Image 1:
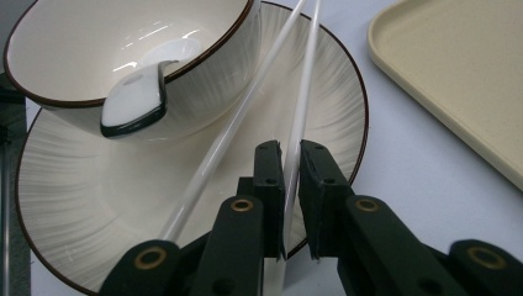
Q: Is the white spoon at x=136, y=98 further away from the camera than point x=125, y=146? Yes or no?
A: no
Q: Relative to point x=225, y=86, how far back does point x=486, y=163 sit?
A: 2.2 cm
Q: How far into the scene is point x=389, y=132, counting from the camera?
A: 14.8 cm
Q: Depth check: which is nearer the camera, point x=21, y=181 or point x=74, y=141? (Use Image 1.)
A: point x=21, y=181
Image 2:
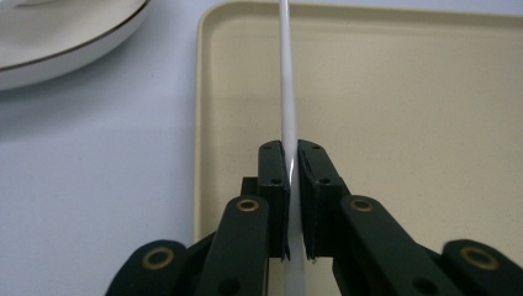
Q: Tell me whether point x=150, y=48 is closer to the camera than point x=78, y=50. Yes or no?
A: no
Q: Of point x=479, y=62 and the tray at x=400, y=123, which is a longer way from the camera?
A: point x=479, y=62
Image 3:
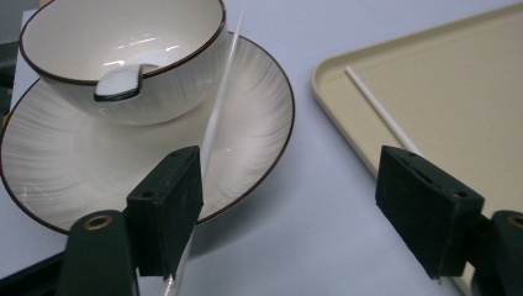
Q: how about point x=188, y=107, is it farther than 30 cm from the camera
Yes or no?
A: no
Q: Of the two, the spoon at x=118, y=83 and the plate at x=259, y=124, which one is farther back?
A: the plate
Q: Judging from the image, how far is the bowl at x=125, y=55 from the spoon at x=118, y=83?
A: 10.9 cm
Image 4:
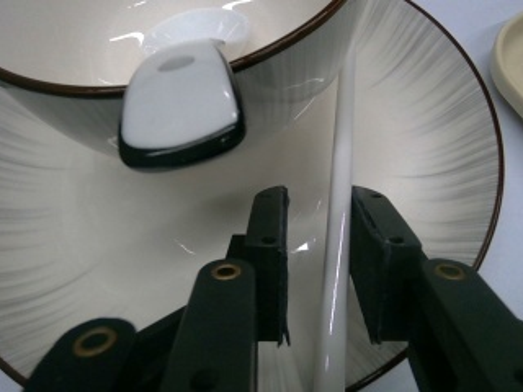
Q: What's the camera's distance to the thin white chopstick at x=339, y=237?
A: 8.0 cm
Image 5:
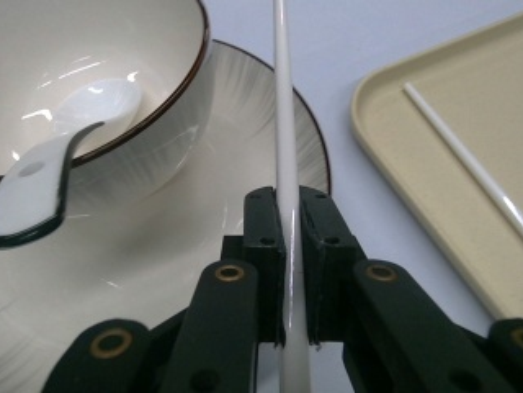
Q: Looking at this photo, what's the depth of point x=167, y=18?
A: 15.1 cm
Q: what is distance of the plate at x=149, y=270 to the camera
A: 15.1 cm
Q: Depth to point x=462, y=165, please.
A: 17.4 cm
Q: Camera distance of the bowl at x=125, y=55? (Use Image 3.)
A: 19.6 cm
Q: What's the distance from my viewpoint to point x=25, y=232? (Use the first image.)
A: 11.8 cm
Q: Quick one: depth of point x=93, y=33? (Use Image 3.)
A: 18.1 cm
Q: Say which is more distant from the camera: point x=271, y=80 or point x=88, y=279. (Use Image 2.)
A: point x=271, y=80
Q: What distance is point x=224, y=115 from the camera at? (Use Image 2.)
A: 14.4 cm
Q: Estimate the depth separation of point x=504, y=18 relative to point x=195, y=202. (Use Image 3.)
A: 19.4 cm
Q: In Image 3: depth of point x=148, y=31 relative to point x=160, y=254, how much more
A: 13.2 cm
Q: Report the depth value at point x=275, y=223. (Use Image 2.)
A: 7.8 cm
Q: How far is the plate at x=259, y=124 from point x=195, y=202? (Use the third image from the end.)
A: 11.0 cm
